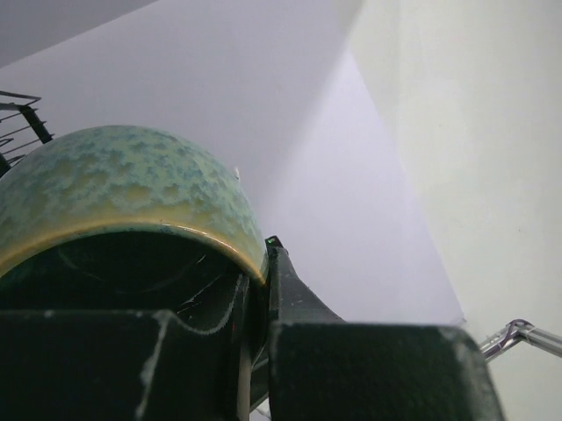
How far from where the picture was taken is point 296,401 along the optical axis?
1.16 inches

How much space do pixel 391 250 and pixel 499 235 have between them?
0.35m

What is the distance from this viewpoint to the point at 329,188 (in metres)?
0.78

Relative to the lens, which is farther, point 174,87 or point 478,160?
point 478,160

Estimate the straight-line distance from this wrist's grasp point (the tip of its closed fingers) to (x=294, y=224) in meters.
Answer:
0.62

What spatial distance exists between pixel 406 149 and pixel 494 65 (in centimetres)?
34.7

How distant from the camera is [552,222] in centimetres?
95.6

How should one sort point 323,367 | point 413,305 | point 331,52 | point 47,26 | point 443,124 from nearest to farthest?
point 323,367 → point 47,26 → point 331,52 → point 413,305 → point 443,124

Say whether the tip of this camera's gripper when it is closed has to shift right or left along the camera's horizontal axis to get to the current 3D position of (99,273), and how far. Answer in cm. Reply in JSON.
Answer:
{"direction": "left", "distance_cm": 7.1}

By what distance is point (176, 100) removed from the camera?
0.71m

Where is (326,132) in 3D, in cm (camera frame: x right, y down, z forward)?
(10.5, -18.3, 77.7)

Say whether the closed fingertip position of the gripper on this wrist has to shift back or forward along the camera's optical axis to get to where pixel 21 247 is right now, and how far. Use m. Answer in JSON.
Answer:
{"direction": "back", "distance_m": 0.071}

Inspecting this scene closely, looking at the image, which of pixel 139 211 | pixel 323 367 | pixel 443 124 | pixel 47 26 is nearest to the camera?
pixel 323 367

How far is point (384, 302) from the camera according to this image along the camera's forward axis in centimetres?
81.5

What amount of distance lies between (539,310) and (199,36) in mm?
1138

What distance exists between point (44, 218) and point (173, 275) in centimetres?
8.0

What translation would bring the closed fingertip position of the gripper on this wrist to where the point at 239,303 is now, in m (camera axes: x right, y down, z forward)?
(-0.004, 0.005, -0.063)

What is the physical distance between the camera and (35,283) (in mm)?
123

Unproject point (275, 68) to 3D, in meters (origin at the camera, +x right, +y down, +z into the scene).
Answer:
(-0.010, -0.316, 0.751)

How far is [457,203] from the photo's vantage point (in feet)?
2.97

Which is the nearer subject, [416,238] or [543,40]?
[416,238]

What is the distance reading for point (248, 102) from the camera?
29.17 inches

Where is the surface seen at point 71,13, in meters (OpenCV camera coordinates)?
(-0.376, -0.361, 0.615)

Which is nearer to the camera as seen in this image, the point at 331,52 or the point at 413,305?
the point at 331,52

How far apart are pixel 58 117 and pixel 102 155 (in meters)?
0.71

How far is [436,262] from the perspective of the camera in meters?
0.84

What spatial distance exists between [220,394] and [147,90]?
2.448 feet
